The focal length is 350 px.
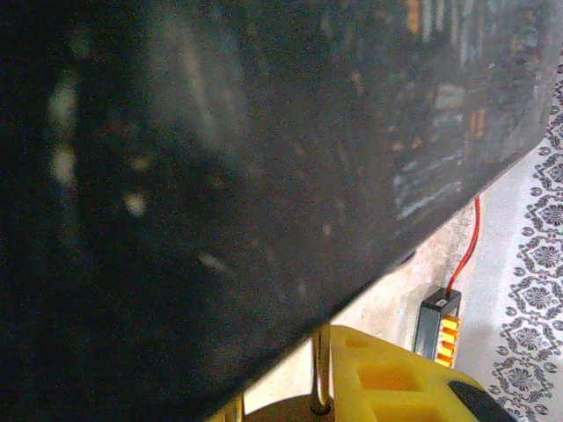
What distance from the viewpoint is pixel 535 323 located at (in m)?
0.484

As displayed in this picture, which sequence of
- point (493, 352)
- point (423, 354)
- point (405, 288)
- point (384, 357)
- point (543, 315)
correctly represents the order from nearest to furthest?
point (384, 357)
point (405, 288)
point (423, 354)
point (543, 315)
point (493, 352)

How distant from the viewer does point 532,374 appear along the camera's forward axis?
480 millimetres

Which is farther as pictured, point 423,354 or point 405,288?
point 423,354

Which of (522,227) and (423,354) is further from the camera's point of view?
(522,227)

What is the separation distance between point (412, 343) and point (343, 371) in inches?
11.68

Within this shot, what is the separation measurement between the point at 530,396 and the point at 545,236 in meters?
0.227

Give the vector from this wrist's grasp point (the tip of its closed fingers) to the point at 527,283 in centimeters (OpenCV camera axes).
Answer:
(36.3, 6.6, 40.0)

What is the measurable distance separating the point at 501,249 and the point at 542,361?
0.525ft

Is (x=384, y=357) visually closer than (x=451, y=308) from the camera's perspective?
Yes

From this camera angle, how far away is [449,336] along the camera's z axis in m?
0.330

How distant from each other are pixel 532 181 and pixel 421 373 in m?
0.564

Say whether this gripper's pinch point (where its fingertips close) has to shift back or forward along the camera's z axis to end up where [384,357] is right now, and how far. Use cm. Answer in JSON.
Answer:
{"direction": "back", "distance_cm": 2.2}

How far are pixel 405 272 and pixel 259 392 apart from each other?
16.6cm

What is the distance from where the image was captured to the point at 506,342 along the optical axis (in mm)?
503

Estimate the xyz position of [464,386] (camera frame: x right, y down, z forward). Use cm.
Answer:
(3.4, 3.1, 6.1)

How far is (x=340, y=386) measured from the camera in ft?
0.206

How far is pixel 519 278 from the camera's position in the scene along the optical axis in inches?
19.72

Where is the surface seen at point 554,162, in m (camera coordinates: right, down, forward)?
(0.398, -0.074, 0.487)

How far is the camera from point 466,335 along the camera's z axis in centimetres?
53.6

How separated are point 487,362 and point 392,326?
350 mm

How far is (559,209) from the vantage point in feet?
1.570

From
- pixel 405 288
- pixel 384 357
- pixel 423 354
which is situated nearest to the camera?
pixel 384 357

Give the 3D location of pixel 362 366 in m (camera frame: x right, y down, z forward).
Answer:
(0.018, 0.031, 0.069)

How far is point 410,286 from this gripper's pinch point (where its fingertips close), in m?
0.232

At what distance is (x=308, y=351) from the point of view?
190 mm
